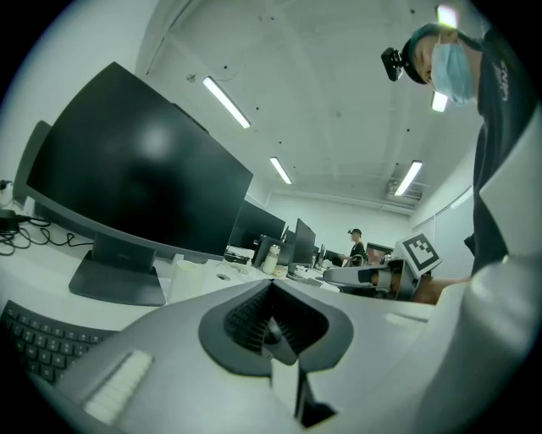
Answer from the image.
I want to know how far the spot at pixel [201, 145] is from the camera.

0.285 m

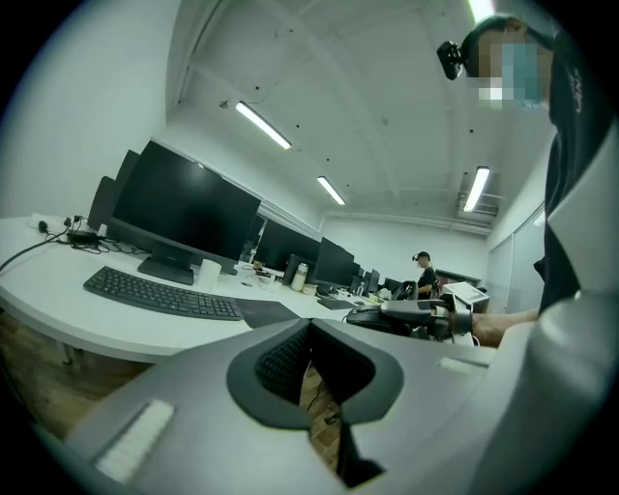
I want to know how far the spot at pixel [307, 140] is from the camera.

2.801 m

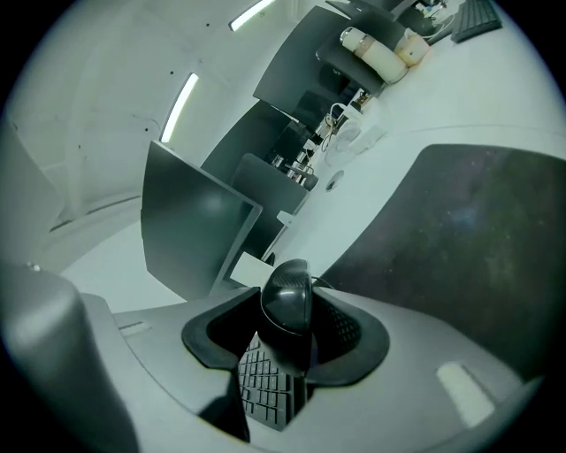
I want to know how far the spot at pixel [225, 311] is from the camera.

0.061 m

